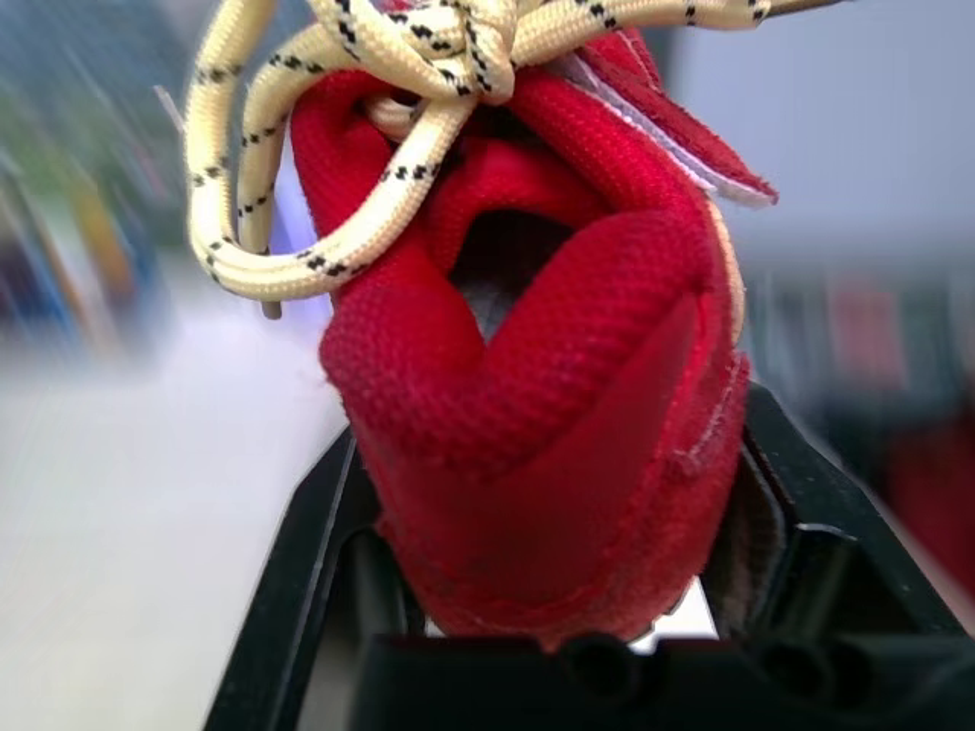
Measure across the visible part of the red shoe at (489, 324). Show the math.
Physical size ≈ 4.3 cm
Endpoints: (337, 304), (743, 360)
Apparent size = √((743 - 337)² + (360 - 304)²) = 410 px
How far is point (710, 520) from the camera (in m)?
0.066
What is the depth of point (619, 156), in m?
0.063
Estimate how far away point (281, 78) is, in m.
0.067
